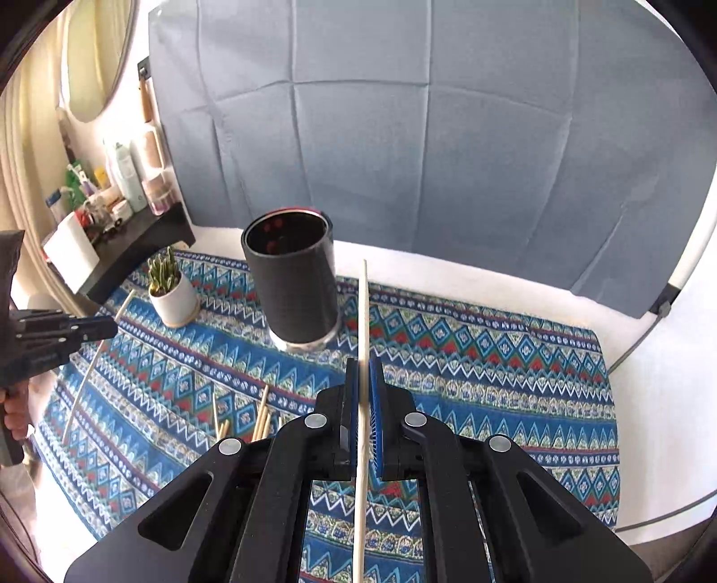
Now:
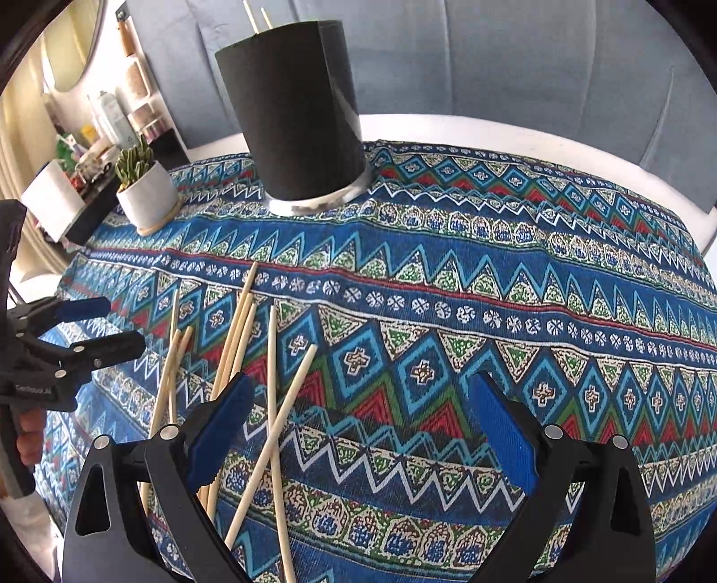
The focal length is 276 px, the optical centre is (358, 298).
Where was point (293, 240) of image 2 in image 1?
[289, 372]
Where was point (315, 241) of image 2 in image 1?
[303, 377]
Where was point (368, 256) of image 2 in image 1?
hidden
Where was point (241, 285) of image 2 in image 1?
[259, 399]
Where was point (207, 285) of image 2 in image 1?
[235, 393]
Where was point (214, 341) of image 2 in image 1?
[245, 431]
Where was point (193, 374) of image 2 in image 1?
hidden
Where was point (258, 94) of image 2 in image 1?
[273, 290]
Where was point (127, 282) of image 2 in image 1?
[163, 368]
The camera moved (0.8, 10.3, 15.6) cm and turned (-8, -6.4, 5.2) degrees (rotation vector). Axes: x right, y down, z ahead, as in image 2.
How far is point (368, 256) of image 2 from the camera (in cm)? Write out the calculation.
Same point in image 1: hidden, so can't triangulate
Estimated depth ≈ 19.3 cm
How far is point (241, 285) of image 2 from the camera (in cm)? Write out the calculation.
Same point in image 1: (259, 399)
Lens distortion: too large to triangulate
Estimated depth ≈ 19.7 cm
